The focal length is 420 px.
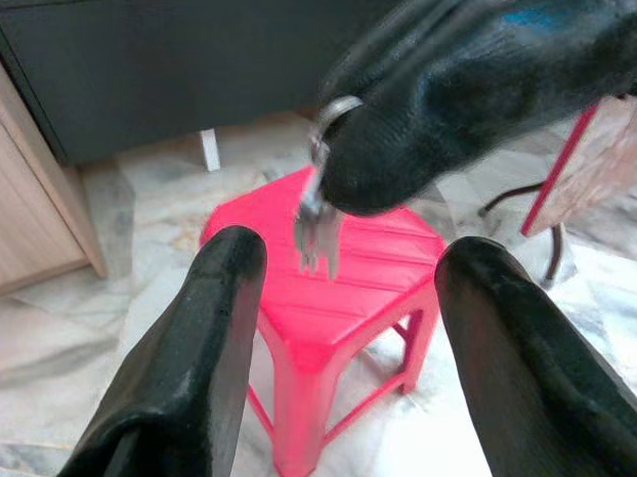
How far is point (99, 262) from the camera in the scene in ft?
3.145

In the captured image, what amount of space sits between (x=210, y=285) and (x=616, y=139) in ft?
3.126

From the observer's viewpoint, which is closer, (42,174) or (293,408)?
(293,408)

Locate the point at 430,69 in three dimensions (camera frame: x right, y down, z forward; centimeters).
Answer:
(1.8, -2.8, 6.8)

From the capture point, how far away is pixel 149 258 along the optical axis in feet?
3.403

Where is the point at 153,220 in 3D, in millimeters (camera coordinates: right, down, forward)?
(-443, -47, 1117)

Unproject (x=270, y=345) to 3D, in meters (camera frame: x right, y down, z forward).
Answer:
(-0.059, 0.135, 0.521)

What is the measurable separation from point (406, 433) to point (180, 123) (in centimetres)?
84.7

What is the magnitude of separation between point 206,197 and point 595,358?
3.901ft

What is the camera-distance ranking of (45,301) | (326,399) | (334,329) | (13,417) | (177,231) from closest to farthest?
(334,329), (326,399), (13,417), (45,301), (177,231)

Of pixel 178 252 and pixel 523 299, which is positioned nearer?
pixel 523 299

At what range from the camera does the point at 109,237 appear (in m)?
1.069

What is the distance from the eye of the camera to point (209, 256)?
0.289 ft

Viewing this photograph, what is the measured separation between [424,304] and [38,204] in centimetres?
72.5

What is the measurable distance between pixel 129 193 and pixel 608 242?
4.513 feet

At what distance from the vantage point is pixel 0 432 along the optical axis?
2.543 ft

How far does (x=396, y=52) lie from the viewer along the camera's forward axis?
0.245 feet

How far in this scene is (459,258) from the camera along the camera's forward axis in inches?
3.73

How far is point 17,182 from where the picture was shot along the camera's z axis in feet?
2.426

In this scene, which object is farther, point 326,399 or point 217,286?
point 326,399

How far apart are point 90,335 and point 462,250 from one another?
985 mm

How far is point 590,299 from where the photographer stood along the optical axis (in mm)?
1046

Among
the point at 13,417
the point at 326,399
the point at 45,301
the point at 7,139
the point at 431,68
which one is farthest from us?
the point at 45,301
